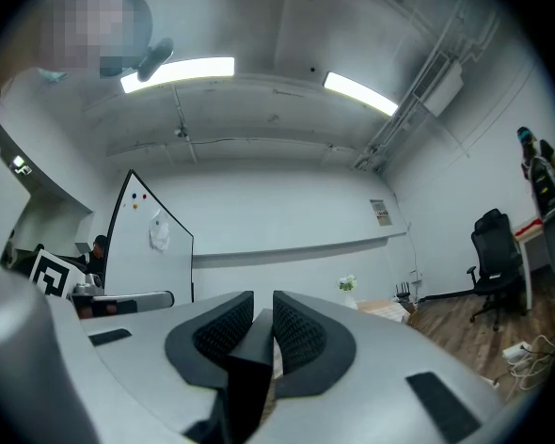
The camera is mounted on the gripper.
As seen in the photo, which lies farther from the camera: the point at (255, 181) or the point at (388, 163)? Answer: the point at (388, 163)
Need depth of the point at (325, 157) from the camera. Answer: 2.41 m
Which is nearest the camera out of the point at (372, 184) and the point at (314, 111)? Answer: the point at (314, 111)
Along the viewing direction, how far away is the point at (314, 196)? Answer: 2.26 m
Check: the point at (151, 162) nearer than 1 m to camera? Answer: no
